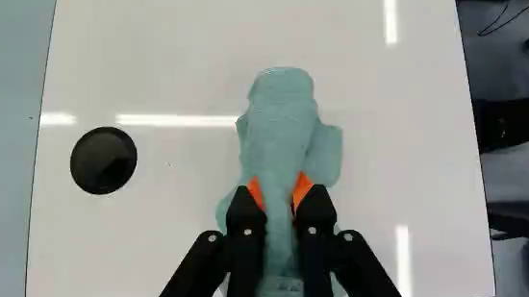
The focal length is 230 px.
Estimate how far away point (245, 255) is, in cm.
11.2
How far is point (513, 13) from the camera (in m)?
1.251
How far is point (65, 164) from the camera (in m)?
0.303
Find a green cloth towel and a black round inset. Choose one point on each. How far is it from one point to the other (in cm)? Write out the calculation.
Green cloth towel: pixel (285, 139), depth ≈ 13.9 cm
Black round inset: pixel (103, 158), depth ≈ 30.3 cm
Difference across the image ≈ 23.7 cm
Depth difference = 30.3 - 13.9 = 16.4 cm
Straight-line distance = √(difference across the image² + depth difference²) = √(23.7² + 16.4²) = 28.8 cm
